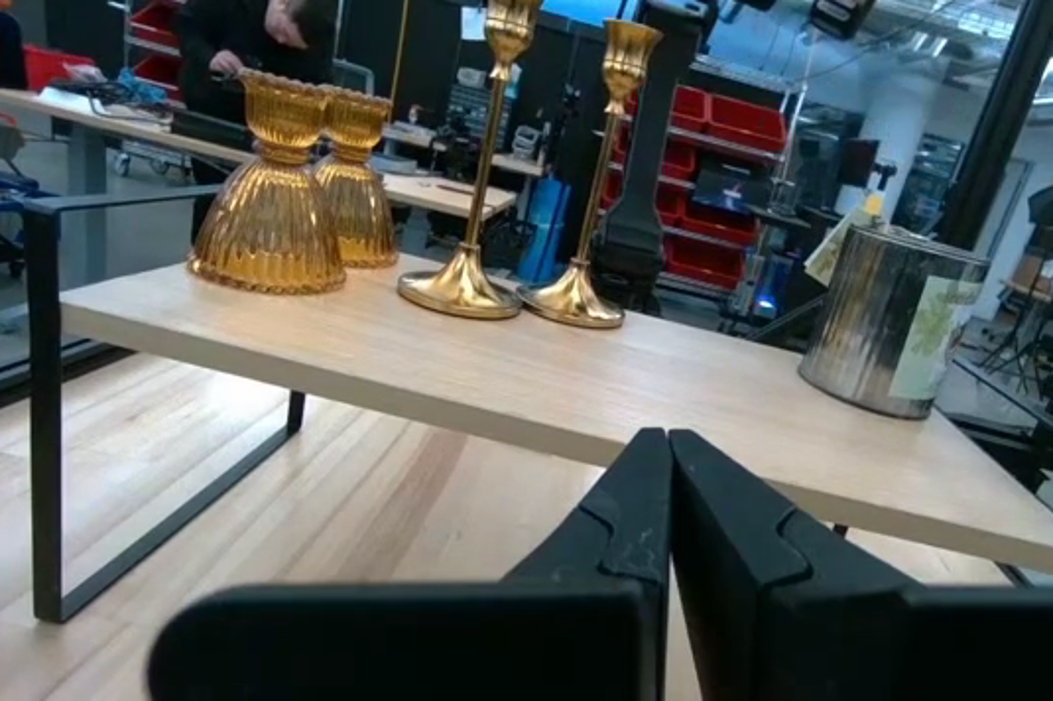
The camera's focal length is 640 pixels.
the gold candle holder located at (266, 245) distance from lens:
28.8 cm
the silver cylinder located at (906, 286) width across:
7.0 cm
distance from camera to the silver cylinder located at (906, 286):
32.3 cm
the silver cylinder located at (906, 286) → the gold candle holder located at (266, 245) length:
30.9 cm
